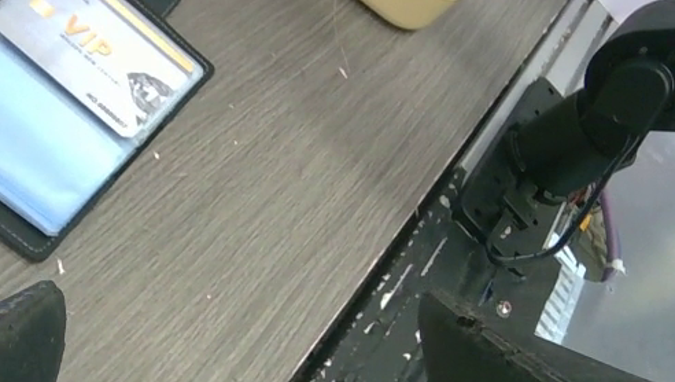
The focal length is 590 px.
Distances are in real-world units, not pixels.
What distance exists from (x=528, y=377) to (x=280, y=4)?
34.9cm

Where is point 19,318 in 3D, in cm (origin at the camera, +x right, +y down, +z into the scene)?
(-6.4, 2.5, 11.0)

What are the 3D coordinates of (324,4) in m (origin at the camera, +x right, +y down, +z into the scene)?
(-0.011, -0.130, 0.427)

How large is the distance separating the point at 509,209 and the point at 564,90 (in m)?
0.194

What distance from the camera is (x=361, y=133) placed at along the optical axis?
1.292 ft

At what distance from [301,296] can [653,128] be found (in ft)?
0.769

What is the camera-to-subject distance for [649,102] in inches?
14.53

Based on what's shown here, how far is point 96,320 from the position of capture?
24.5 cm

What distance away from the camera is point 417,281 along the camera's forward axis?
14.46 inches

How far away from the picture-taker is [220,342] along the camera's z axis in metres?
0.275

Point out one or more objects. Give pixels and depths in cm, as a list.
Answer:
- desk [286,168]: 34.4 cm
- VIP card [92,44]: 28.8 cm
- card holder [28,100]: 25.8 cm

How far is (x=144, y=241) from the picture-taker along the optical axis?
274 mm

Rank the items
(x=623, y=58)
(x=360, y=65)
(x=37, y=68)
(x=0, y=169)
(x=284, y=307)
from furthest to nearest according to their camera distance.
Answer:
(x=360, y=65) → (x=623, y=58) → (x=284, y=307) → (x=37, y=68) → (x=0, y=169)

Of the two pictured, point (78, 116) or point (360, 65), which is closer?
point (78, 116)

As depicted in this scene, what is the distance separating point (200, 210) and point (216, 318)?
0.056m

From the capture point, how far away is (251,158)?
333 millimetres

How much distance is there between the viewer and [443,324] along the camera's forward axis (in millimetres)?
133

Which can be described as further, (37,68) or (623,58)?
(623,58)
